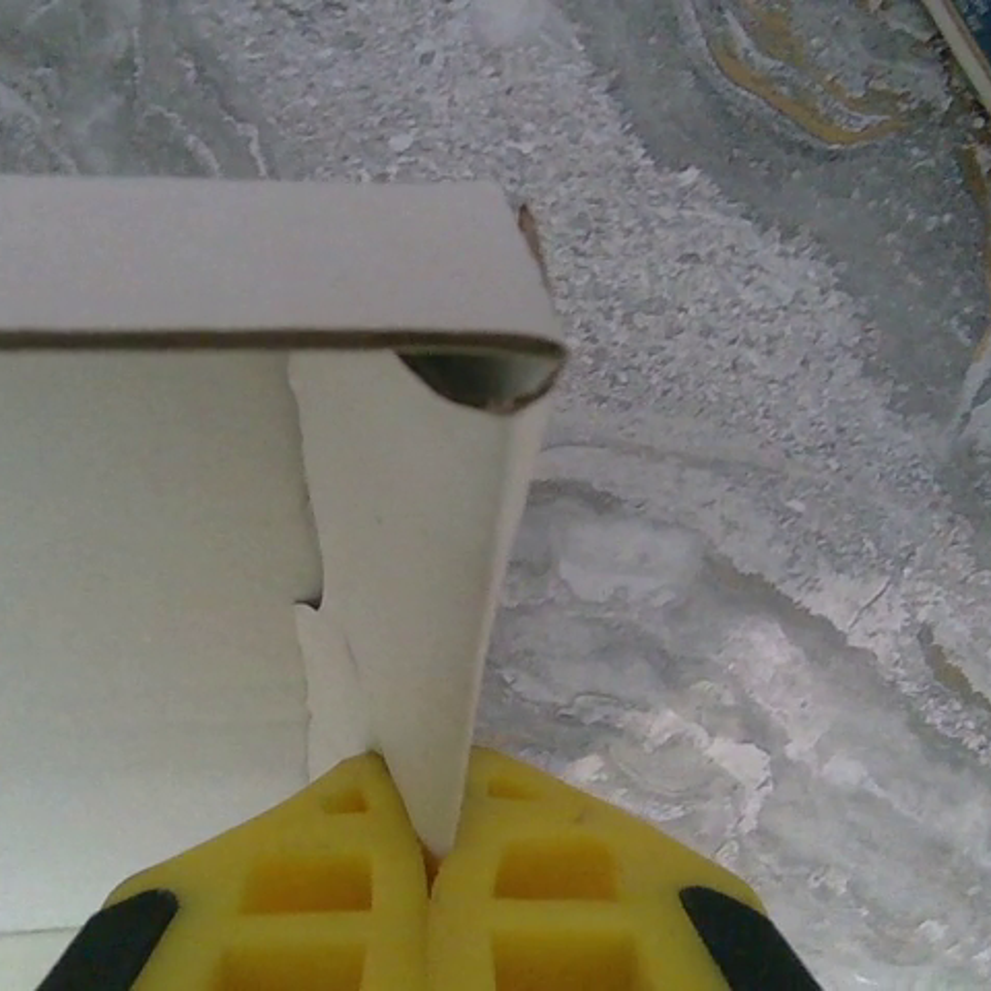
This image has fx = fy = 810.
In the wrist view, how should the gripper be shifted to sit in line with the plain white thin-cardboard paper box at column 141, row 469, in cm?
4.0 left and 2.6 up
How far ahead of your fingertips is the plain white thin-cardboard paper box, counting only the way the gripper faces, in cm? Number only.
3.7
